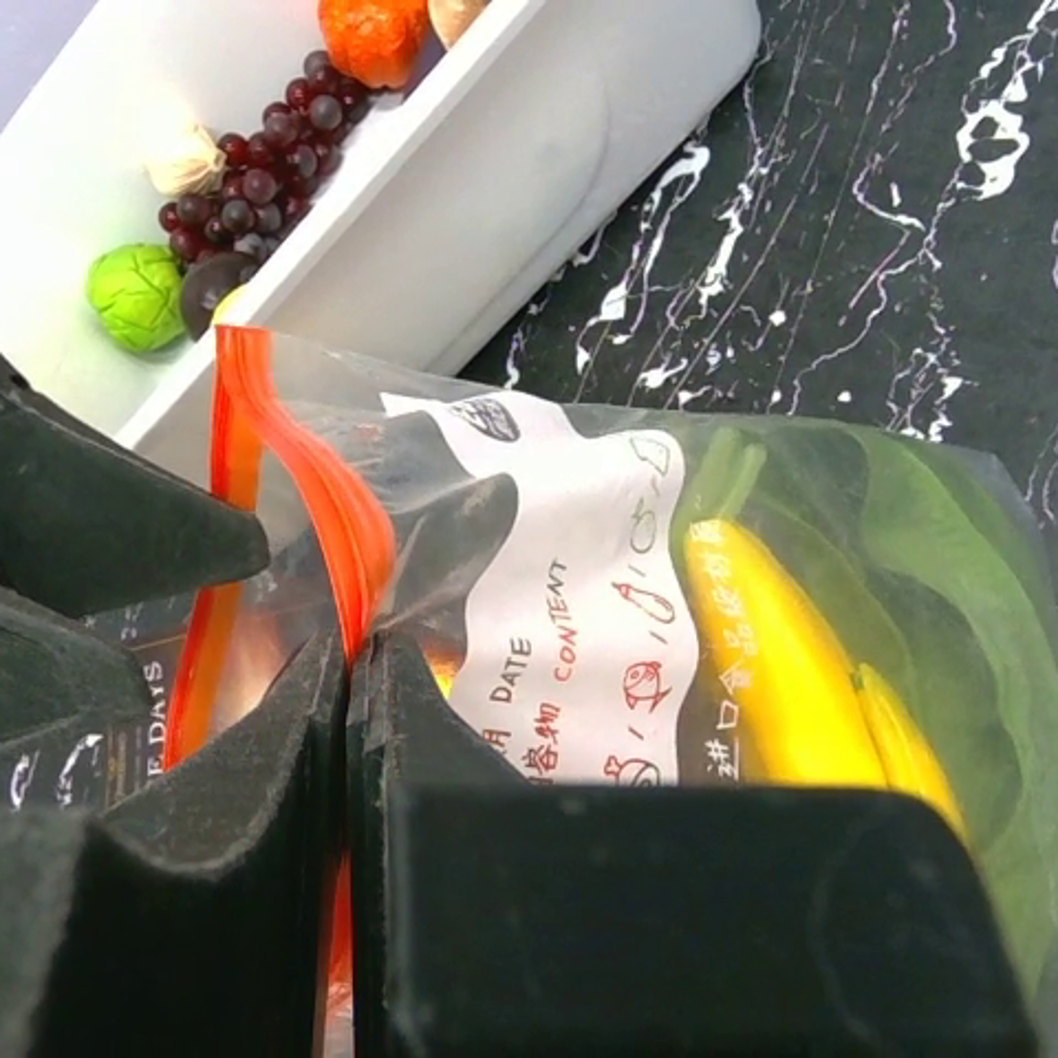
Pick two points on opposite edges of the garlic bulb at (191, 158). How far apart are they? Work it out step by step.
Physical size ≈ 4.8 cm
Endpoints: (150, 179), (218, 146)
Size in the image = √((218 - 150)² + (179 - 146)²) = 76 px
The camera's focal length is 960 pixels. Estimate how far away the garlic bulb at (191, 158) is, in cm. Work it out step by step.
Depth = focal length · physical size / size in the image = 960 · 4.8 / 76 = 60.6 cm
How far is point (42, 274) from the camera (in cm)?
61.0
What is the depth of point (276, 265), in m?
0.374
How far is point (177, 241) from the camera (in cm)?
60.4
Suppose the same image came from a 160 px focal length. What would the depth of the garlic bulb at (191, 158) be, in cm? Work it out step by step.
Depth = focal length · physical size / size in the image = 160 · 4.8 / 76 = 10.1 cm
